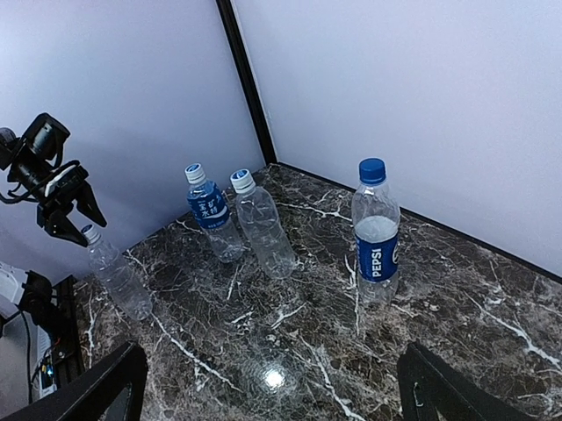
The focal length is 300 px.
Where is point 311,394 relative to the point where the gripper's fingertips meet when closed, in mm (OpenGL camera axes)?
(51, -192, -255)

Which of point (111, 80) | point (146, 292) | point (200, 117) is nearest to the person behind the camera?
point (146, 292)

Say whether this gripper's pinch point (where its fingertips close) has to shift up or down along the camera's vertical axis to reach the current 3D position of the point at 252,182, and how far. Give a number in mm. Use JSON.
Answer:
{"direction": "up", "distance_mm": 94}

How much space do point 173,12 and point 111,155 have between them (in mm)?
417

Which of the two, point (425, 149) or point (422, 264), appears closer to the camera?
point (422, 264)

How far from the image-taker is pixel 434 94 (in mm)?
433

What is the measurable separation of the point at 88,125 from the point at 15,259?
0.417 m

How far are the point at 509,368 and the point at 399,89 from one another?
1.601ft

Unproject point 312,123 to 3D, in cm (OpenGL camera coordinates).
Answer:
(10.1, 22.6, -74.4)

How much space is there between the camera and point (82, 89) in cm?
59.1

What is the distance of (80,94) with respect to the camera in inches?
23.27

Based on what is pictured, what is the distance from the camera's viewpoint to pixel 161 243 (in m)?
0.732

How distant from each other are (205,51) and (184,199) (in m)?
0.436

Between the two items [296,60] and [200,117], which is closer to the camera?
[296,60]

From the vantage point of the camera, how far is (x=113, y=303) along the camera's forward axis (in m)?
0.585

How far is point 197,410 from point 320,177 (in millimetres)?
643

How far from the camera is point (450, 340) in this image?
34.8 cm

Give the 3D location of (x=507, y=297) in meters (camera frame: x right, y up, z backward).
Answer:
(0.371, -0.137, -0.362)

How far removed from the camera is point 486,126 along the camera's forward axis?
383 millimetres

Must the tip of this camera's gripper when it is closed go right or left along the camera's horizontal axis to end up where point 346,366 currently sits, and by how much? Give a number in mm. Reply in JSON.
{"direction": "right", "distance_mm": 102}

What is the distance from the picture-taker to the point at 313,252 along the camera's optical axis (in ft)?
1.885

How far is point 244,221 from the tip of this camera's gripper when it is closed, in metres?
0.371

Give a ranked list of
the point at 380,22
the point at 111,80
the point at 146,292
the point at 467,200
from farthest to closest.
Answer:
the point at 111,80, the point at 146,292, the point at 467,200, the point at 380,22

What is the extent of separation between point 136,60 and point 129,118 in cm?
15.5

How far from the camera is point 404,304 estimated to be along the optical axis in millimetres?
423

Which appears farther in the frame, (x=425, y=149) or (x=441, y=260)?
(x=425, y=149)

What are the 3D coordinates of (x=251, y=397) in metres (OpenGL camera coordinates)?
(-0.029, -0.259, -0.363)
